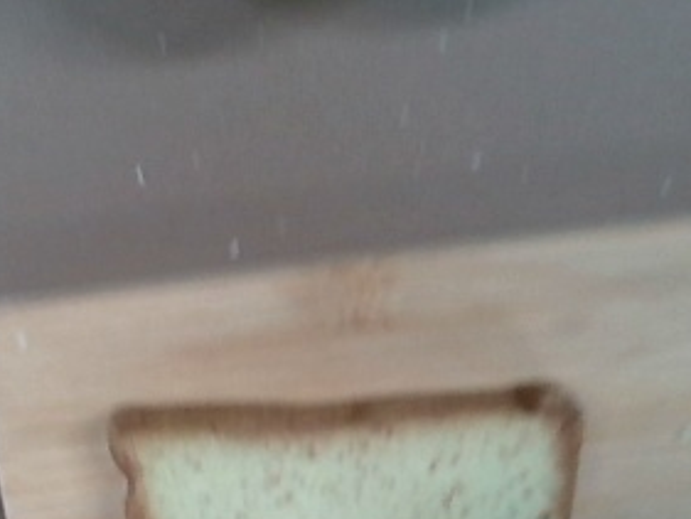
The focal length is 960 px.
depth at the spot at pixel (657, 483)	26 centimetres.
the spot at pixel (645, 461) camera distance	26 centimetres.
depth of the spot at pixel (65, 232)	25 centimetres.
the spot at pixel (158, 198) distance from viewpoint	25 centimetres.
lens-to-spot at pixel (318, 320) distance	25 centimetres.
